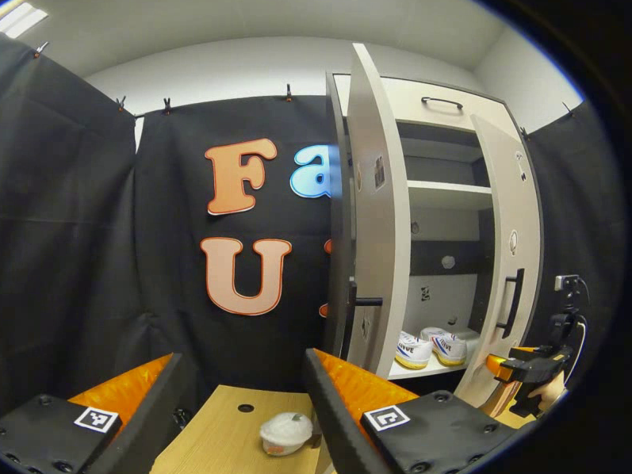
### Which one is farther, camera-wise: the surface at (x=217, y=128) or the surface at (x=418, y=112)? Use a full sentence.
Looking at the surface at (x=217, y=128) and the surface at (x=418, y=112), the one further back is the surface at (x=217, y=128).

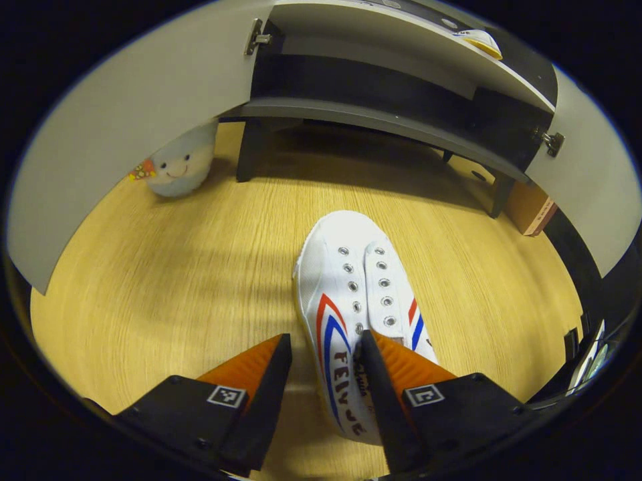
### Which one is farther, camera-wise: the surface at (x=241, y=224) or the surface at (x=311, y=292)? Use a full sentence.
Looking at the surface at (x=241, y=224) and the surface at (x=311, y=292), the one further back is the surface at (x=241, y=224).

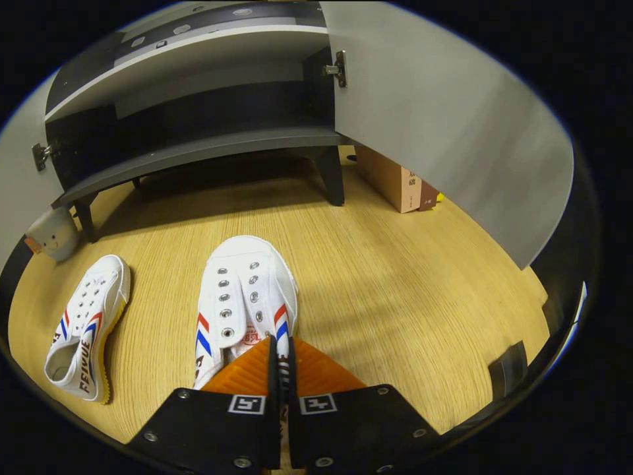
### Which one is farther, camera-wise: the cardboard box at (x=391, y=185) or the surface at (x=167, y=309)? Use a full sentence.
Looking at the cardboard box at (x=391, y=185) and the surface at (x=167, y=309), the one further back is the cardboard box at (x=391, y=185).

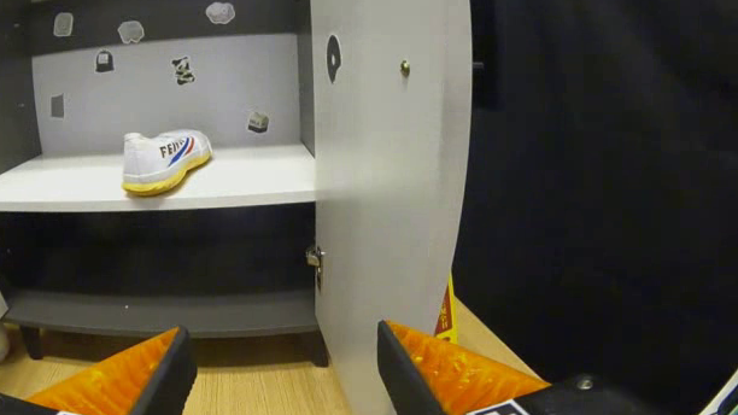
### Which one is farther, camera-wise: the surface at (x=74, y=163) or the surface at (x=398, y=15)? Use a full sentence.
Looking at the surface at (x=74, y=163) and the surface at (x=398, y=15), the one further back is the surface at (x=74, y=163).

